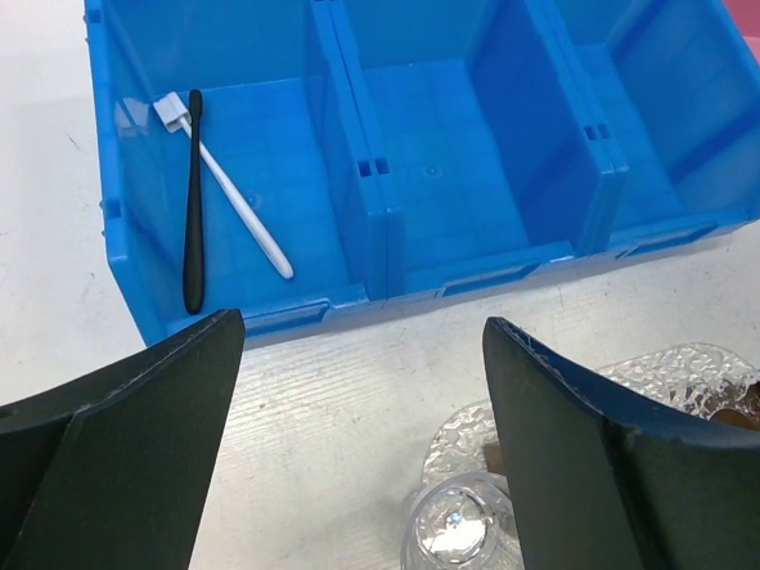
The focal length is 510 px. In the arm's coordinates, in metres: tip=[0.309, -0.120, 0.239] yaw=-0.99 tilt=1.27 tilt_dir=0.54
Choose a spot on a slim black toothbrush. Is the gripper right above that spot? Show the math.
Slim black toothbrush: pixel (193, 248)
Where the gripper would land: (331, 408)
Error right in the image ~ -0.108 m
Error up in the image ~ 0.109 m
Image right, in the arm's axes = (cos(yaw), sin(yaw)) = (cos(-0.99), sin(-0.99)) = (0.549, -0.836)
Image up, in the arm's axes = (-sin(yaw), cos(yaw)) = (0.836, 0.549)
Move = error right * image right + error up * image up = -0.108 * (0.549, -0.836) + 0.109 * (0.836, 0.549) = (0.032, 0.150) m
New position = tip + move = (0.309, -0.120) + (0.032, 0.150) = (0.341, 0.030) m
Length of the move = sqrt(0.032**2 + 0.150**2) = 0.153 m
Lined up (within 0.02 m)? 0.153 >= 0.02, so no
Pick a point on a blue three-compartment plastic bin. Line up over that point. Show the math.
Blue three-compartment plastic bin: pixel (441, 125)
Where the gripper would land: (331, 408)
Error right in the image ~ 0.084 m
Error up in the image ~ 0.241 m
Image right, in the arm's axes = (cos(yaw), sin(yaw)) = (cos(-0.99), sin(-0.99)) = (0.549, -0.836)
Image up, in the arm's axes = (-sin(yaw), cos(yaw)) = (0.836, 0.549)
Move = error right * image right + error up * image up = 0.084 * (0.549, -0.836) + 0.241 * (0.836, 0.549) = (0.248, 0.062) m
New position = tip + move = (0.309, -0.120) + (0.248, 0.062) = (0.557, -0.058) m
Length of the move = sqrt(0.248**2 + 0.062**2) = 0.256 m
Lined up before the move (within 0.02 m)? 0.256 >= 0.02, so no
